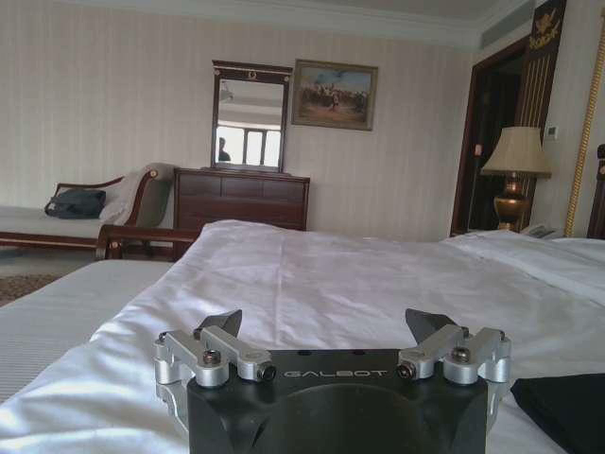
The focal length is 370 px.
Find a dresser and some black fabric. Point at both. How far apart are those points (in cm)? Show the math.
Dresser: pixel (209, 194), depth ≈ 319.6 cm
Black fabric: pixel (74, 203), depth ≈ 303.8 cm
Offset in the image plane ≈ 108.0 cm
Depth offset = 319.6 − 303.8 = 15.8 cm
Straight-line distance = √(offset in the image plane² + depth offset²) = √(108.0² + 15.8²) = 109.1 cm
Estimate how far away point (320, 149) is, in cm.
370.1
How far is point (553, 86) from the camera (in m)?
2.556
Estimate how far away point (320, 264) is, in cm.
109.7
